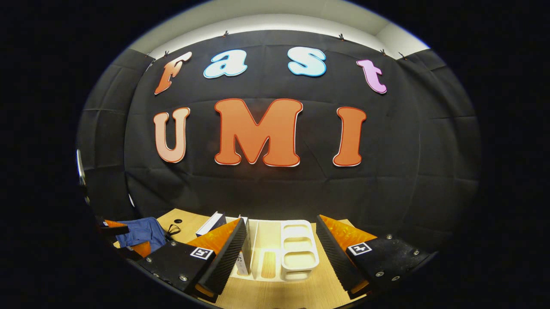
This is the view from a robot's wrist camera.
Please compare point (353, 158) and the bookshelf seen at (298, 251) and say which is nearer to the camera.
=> bookshelf seen at (298, 251)
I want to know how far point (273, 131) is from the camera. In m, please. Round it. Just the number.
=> 0.51
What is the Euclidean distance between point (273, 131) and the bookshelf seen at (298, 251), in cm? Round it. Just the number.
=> 46
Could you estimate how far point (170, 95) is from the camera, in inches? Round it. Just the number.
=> 19
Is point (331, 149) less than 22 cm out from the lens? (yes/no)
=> No.
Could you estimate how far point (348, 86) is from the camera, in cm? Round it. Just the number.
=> 49
